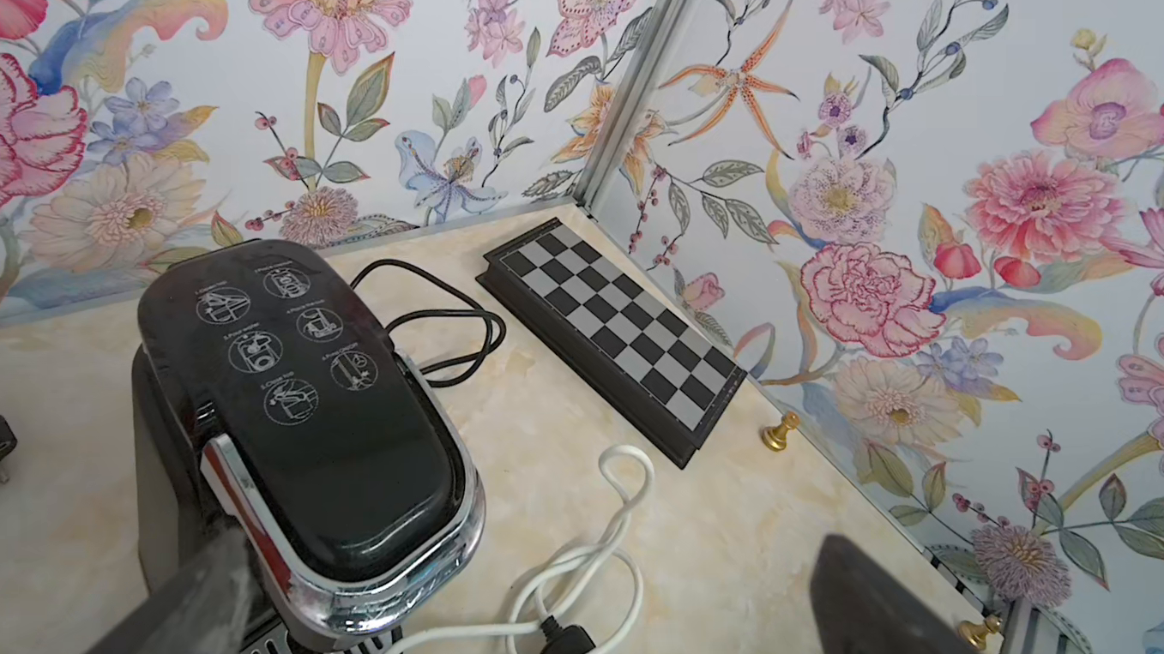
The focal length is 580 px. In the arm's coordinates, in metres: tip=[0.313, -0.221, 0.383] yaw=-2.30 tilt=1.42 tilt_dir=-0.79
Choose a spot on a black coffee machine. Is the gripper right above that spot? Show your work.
Black coffee machine: pixel (325, 421)
Where the gripper would land: below the image
Offset right in the image ≈ -0.049 m
Offset up in the image ≈ 0.115 m
Image right, in the arm's axes = (cos(yaw), sin(yaw)) = (cos(-2.30), sin(-2.30)) = (-0.666, -0.746)
Image up, in the arm's axes = (-sin(yaw), cos(yaw)) = (0.746, -0.666)
Move = offset right · image right + offset up · image up = -0.049 · (-0.666, -0.746) + 0.115 · (0.746, -0.666) = (0.118, -0.040) m
Target = tip + move = (0.313, -0.221) + (0.118, -0.040) = (0.431, -0.261) m
Length of the move = √(0.118² + (-0.040)²) = 0.125 m
Lined up (within 0.02 m)? 0.125 ≥ 0.02, so no
